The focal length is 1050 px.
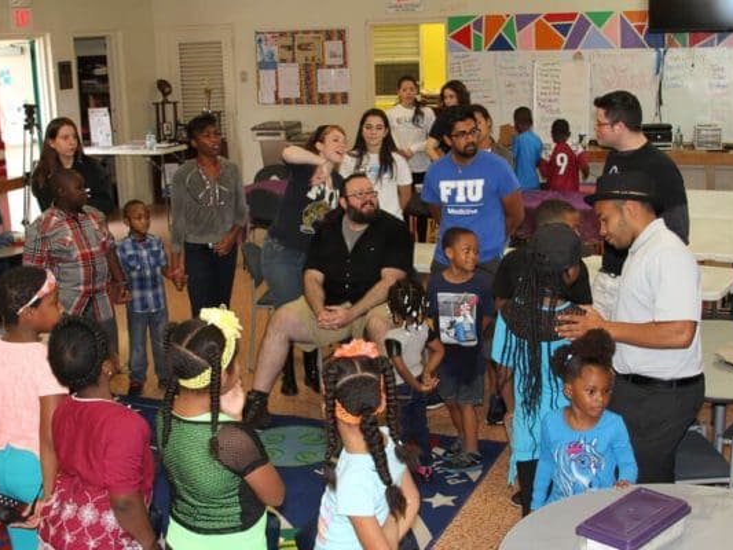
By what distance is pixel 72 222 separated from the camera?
540 cm

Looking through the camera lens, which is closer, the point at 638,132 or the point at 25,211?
the point at 638,132

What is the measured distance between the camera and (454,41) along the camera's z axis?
496 inches

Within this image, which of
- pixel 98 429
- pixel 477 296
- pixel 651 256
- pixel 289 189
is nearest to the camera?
pixel 98 429

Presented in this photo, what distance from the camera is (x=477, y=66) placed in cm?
1254

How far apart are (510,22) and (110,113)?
16.8 feet

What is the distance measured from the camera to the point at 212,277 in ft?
21.0

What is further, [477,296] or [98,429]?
[477,296]

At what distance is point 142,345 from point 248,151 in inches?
310

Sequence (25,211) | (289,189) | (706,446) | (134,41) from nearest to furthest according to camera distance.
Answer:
(706,446) → (289,189) → (25,211) → (134,41)

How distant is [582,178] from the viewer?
10722 millimetres

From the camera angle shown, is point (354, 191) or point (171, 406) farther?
point (354, 191)

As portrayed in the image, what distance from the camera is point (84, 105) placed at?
13.1 m

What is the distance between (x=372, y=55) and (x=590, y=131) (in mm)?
2910

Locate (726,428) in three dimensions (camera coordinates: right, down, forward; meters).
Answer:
(1.66, 0.71, 4.83)

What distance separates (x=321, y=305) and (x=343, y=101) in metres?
8.20

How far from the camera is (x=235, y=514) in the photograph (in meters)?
2.91

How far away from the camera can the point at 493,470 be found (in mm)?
5175

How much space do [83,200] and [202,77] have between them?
8.84m

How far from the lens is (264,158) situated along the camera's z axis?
502 inches

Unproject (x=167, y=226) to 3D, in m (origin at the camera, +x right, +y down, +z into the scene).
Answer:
(-2.32, -0.57, 12.20)

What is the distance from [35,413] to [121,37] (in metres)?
10.6

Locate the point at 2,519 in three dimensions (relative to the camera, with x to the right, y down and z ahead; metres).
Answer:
(-1.13, 0.76, 3.25)
